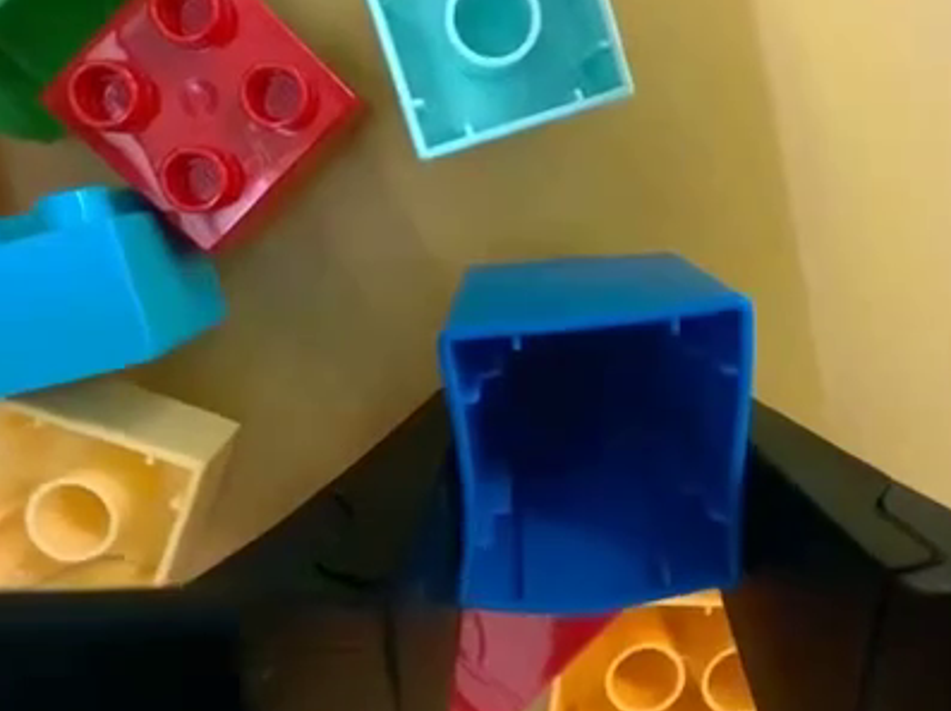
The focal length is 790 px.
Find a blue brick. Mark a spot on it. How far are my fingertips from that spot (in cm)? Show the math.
Where the fingertips would meet: at (598, 433), depth ≈ 10.9 cm
Blue brick: at (56, 293), depth ≈ 9.9 cm
Ahead = object depth - fingertip depth = 9.9 - 10.9 = -1.0 cm
Right of the fingertips ≈ -7.0 cm
Down from the fingertips ≈ -1.9 cm
Distance = sqrt(ahead^2 + right^2 + down^2) = sqrt((-1.0)^2 + (-7.0)^2 + (-1.9)^2) = 7.3 cm
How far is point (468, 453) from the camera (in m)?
0.08
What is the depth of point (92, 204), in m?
0.10
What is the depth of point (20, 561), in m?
0.11
